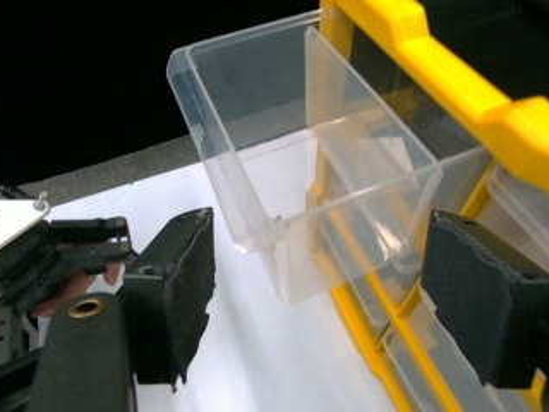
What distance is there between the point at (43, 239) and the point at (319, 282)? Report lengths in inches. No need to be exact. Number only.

8

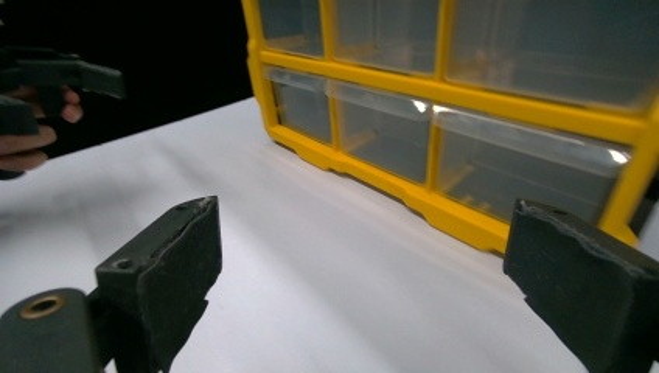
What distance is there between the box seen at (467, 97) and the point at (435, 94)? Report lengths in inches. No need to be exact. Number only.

1

